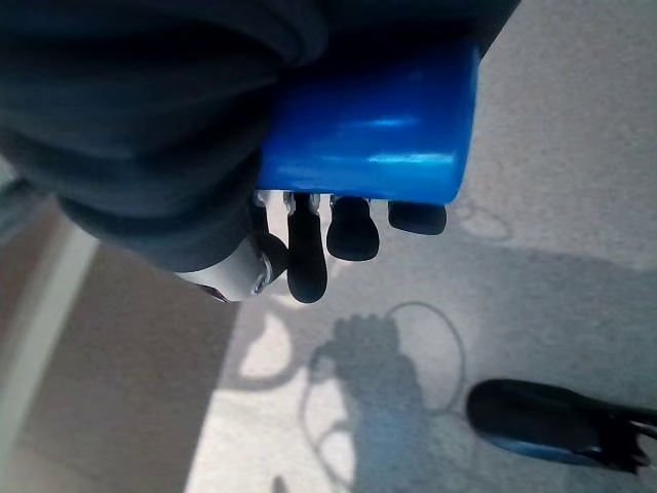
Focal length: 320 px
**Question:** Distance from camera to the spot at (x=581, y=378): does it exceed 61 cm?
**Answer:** No.

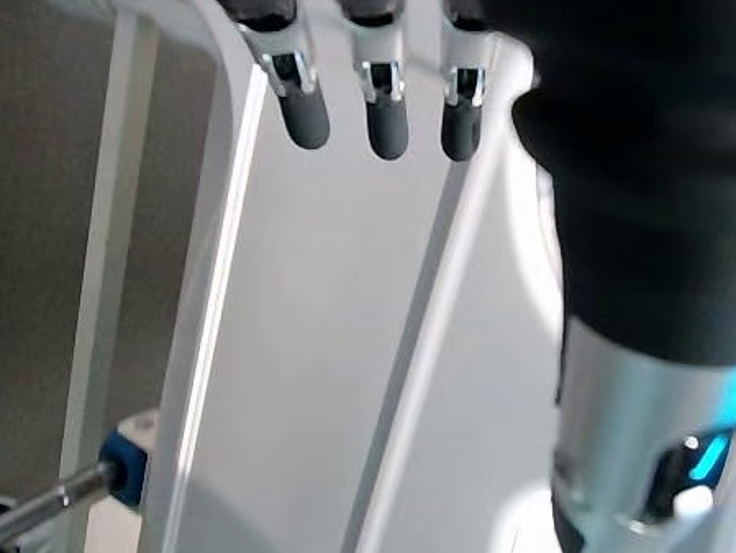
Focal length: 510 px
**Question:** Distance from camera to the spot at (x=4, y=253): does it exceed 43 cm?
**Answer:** Yes.

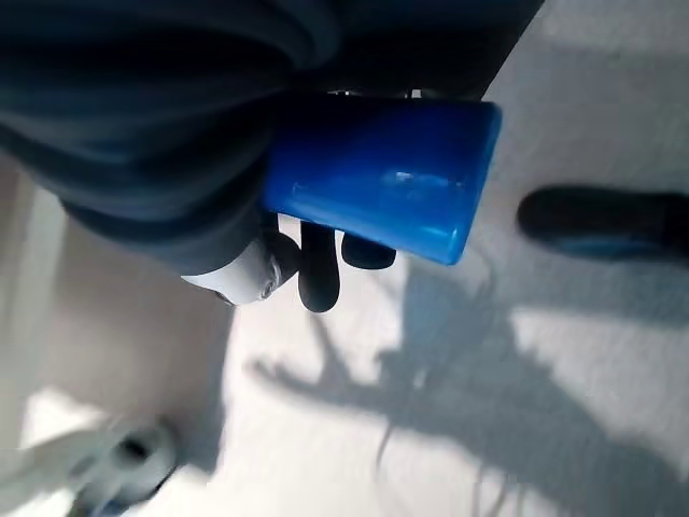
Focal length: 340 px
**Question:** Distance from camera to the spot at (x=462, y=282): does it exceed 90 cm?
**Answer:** No.

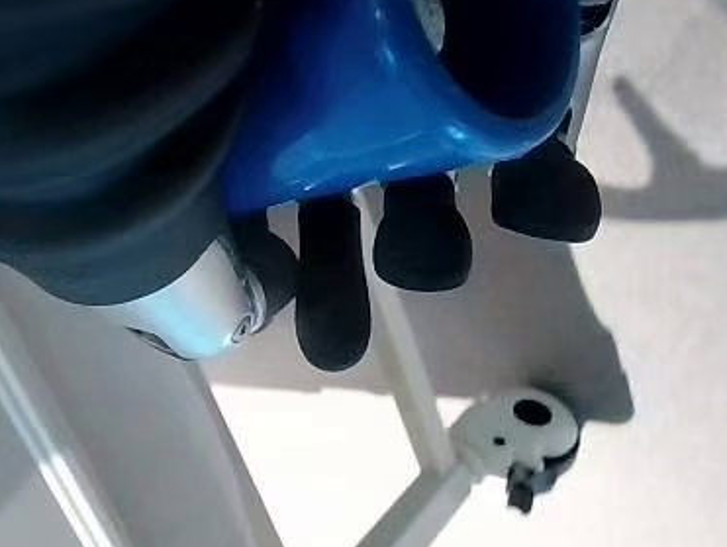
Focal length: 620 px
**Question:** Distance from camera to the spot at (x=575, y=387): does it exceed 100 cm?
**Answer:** No.

